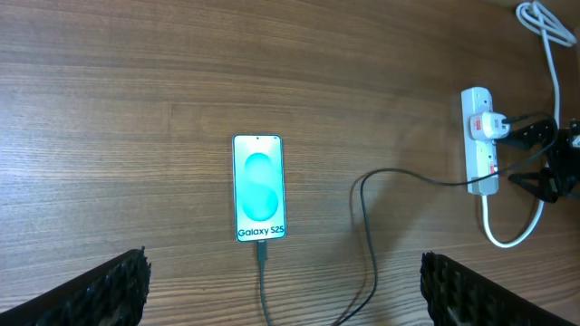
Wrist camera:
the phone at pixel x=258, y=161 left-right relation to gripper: left
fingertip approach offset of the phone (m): 0.301
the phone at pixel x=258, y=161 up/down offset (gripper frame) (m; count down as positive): 0.107
